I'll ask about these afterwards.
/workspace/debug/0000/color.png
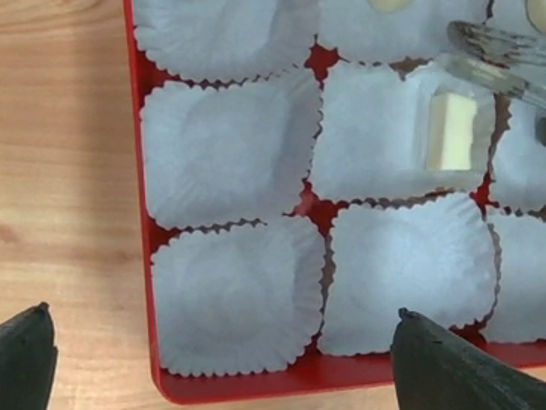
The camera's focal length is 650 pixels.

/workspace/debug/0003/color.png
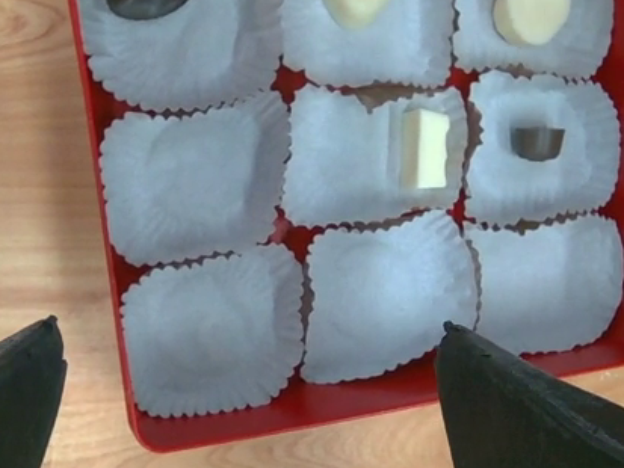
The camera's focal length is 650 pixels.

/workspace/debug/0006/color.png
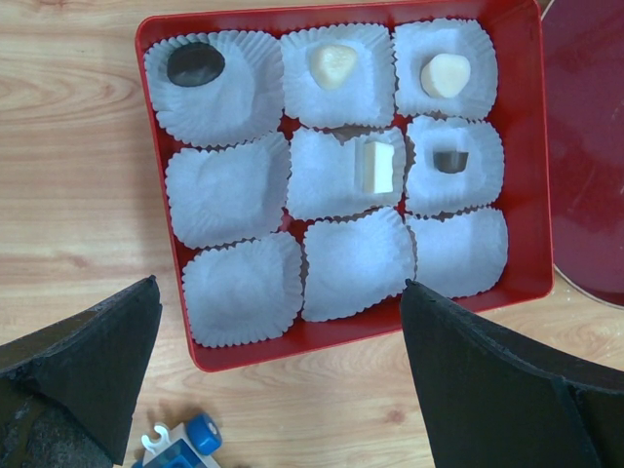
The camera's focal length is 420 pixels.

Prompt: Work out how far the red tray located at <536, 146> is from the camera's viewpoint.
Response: ~29.7cm

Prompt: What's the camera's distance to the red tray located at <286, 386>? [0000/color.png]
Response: ~27.6cm

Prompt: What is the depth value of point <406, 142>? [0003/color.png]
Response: ~30.3cm

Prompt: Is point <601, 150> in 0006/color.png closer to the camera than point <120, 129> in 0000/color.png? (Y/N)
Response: N

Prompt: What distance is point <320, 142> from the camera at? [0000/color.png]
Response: ~30.1cm

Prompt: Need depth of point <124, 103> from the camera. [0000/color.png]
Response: ~30.3cm

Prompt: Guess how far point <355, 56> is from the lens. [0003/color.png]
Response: ~29.9cm

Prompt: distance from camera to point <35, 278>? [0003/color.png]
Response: ~28.3cm

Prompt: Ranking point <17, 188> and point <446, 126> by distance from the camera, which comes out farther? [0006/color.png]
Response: point <446, 126>

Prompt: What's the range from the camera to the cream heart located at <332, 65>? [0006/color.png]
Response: ~28.5cm

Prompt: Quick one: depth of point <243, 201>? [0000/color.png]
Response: ~30.4cm

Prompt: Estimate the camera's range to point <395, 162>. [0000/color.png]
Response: ~30.9cm

